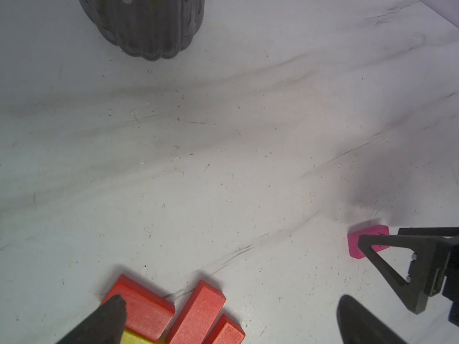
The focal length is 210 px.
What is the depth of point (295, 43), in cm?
26.2
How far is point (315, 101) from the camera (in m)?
0.27
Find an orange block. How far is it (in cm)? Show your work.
Pixel: (197, 316)
Opposite edges: (181, 312), (210, 328)
Size in pixels = sqrt((210 - 181)^2 + (328 - 312)^2) = 33 px
Real size ≈ 3.3 cm
Depth = focal length * real size / size in pixels = 210 * 3.3 / 33 = 21.0 cm
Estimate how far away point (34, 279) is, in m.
0.18
